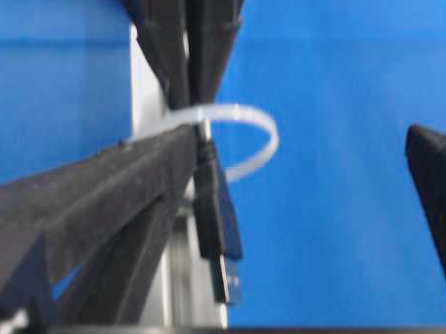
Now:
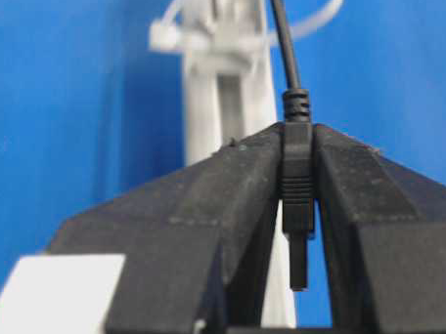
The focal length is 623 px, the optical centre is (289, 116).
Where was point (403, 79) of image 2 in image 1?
[349, 206]
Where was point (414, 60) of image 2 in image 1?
[359, 185]
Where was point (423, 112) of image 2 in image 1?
[370, 237]
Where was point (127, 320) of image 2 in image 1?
out of view
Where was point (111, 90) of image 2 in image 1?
hidden
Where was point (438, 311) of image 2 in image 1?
on the gripper
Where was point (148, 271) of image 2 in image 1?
on the gripper
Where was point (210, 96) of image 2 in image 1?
hidden
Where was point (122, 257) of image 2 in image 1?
out of view
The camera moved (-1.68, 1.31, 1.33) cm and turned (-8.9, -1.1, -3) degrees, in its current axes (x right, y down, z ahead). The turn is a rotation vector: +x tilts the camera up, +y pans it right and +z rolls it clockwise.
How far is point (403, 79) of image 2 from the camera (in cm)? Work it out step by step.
In image 1: (349, 206)
Lens distortion: small
With the camera's turn undone = (349, 206) rotated by (8.9, 1.1, 3) degrees = (358, 112)
Parallax in x = 358 - 403 = -45 px
Pixels from centre = 358 - 289 = 69 px
Depth = (focal length * move right - pixels from centre * move ahead) / parallax = (623 * (-1.68) - 69 * 1.33) / (-45) = (-1046.64 - 91.77) / (-45) = -1138.41 / (-45) = 25.3 cm
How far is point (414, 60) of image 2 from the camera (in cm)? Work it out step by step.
In image 1: (359, 185)
Lens distortion: small
With the camera's turn undone = (359, 185) rotated by (8.9, 1.1, 3) degrees = (370, 92)
Parallax in x = 370 - 414 = -44 px
Pixels from centre = 370 - 289 = 81 px
Depth = (focal length * move right - pixels from centre * move ahead) / parallax = (623 * (-1.68) - 81 * 1.33) / (-44) = (-1046.64 - 107.73) / (-44) = -1154.37 / (-44) = 26.2 cm
